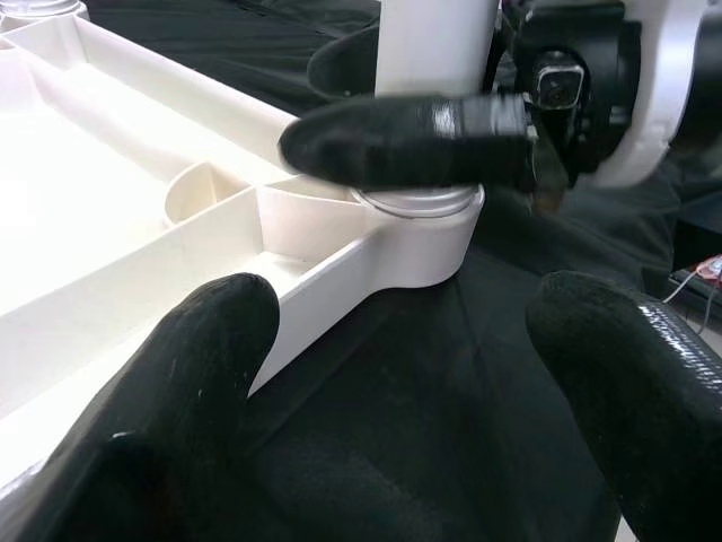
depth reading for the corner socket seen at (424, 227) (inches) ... 7
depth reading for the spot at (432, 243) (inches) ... 7
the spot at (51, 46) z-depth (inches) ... 12
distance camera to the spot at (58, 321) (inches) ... 5
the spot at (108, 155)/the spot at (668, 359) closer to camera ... spot at (668, 359)
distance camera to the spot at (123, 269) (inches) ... 6
